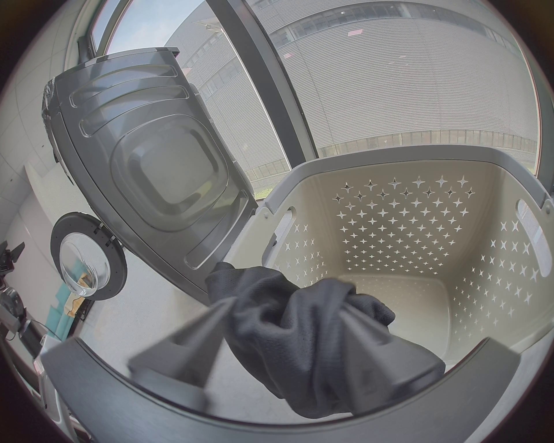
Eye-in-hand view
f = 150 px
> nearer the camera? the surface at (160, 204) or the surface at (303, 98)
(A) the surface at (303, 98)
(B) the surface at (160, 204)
B
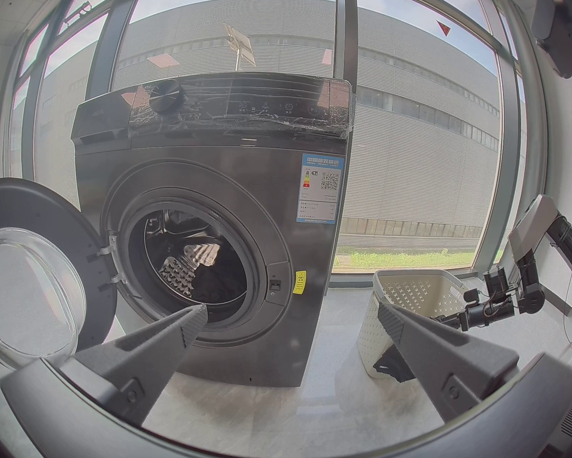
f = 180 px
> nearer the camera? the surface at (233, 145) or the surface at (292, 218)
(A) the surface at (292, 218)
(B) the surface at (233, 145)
B
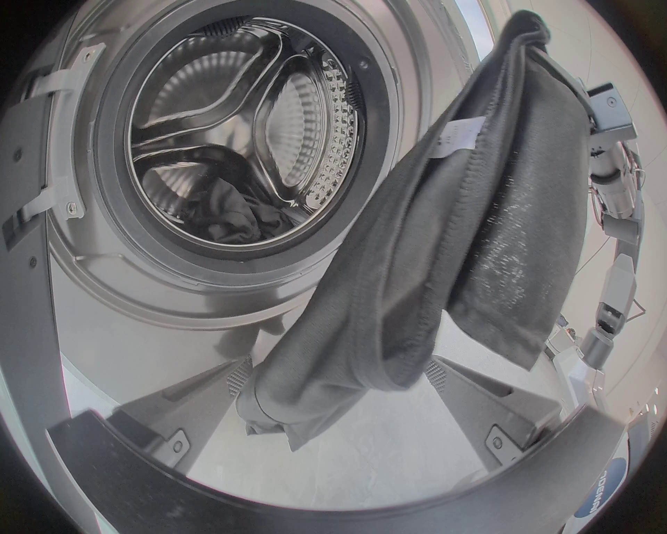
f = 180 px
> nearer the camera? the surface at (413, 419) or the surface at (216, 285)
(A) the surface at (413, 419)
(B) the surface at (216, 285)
B
